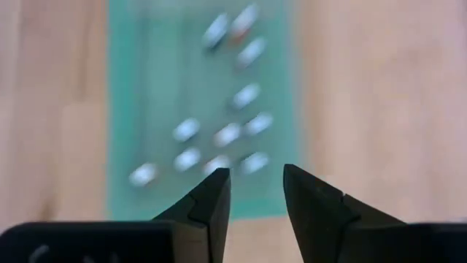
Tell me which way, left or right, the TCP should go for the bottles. left
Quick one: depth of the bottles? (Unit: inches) 9.7
